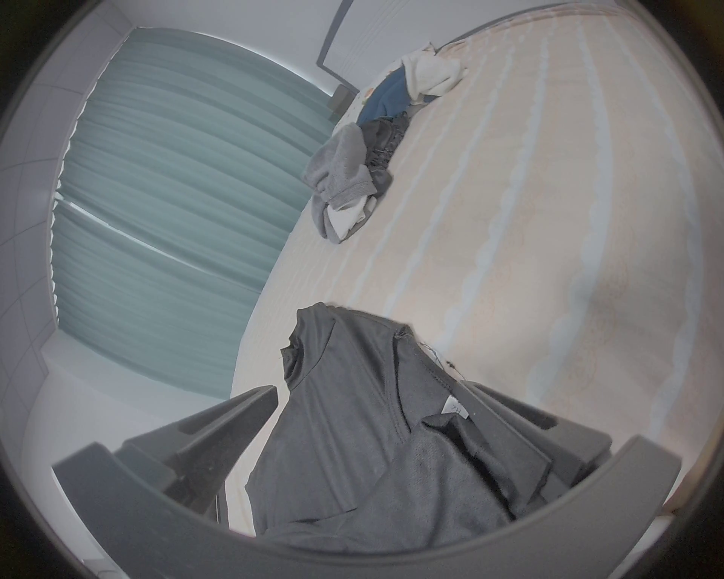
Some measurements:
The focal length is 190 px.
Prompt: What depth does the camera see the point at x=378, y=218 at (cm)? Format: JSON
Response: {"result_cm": 31.1}

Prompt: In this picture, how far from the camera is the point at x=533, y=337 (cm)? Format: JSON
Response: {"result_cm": 9.6}

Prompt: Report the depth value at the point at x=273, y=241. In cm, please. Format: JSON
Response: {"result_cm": 148.8}

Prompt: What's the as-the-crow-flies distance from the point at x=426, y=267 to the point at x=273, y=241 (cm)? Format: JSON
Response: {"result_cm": 156.1}

